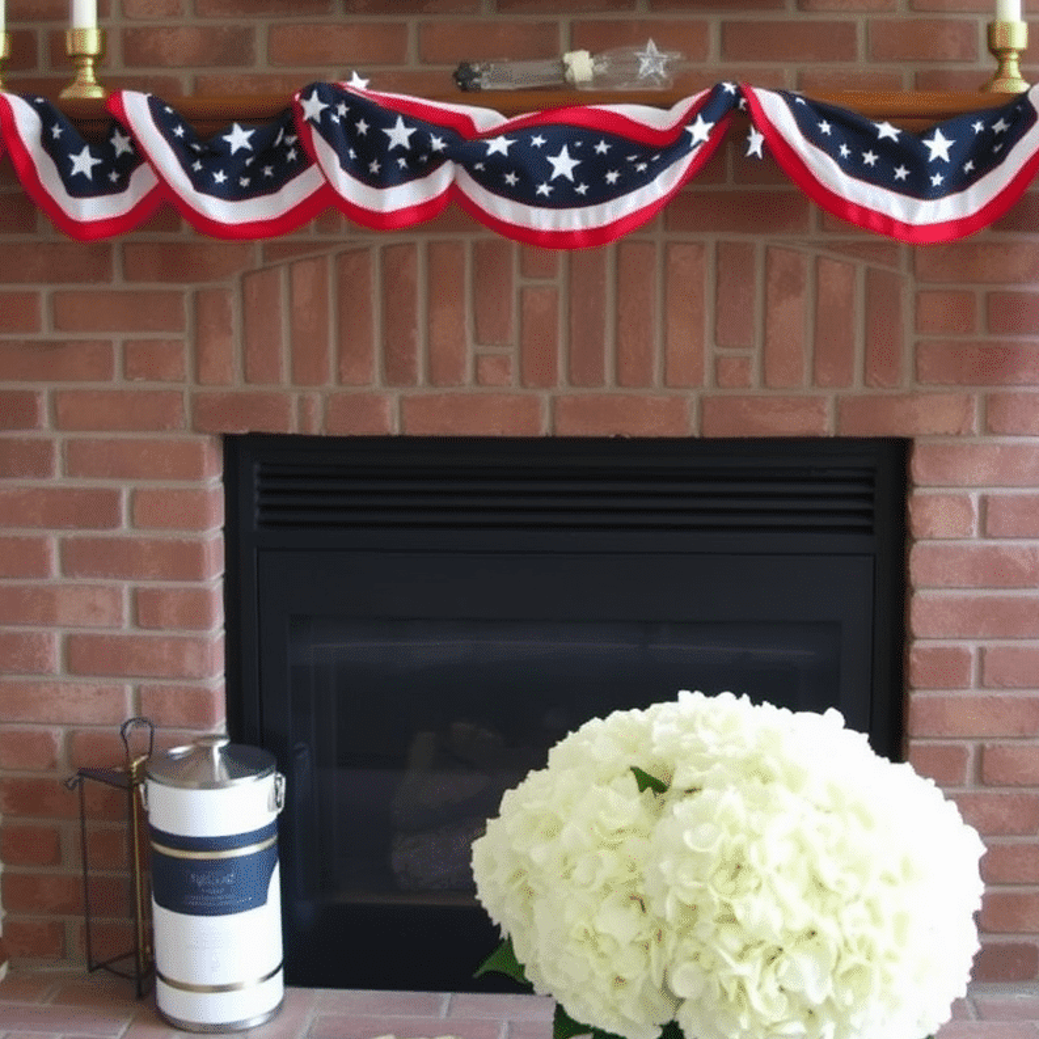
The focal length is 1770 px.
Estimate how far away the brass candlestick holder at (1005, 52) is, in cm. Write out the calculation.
Opposite edges: (1007, 20), (1007, 94)
Physical span ≈ 9.8 cm
Span in pixels = 94 − 20 = 74 px
Distance = focal length × physical span ÷ span in pixels = 1770 × 9.8 ÷ 74 = 234.4 cm
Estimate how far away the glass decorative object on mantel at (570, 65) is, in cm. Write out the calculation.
Opposite edges: (457, 67), (679, 64)
Physical span ≈ 29.8 cm
Span in pixels = √((679 − 457)² + (67 − 64)²) = 222 px
Distance = focal length × physical span ÷ span in pixels = 1770 × 29.8 ÷ 222 = 237.6 cm
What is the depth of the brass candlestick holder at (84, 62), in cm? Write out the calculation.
Opposite edges: (82, 27), (82, 99)
Physical span ≈ 9.6 cm
Span in pixels = 99 − 27 = 72 px
Distance = focal length × physical span ÷ span in pixels = 1770 × 9.6 ÷ 72 = 236.0 cm
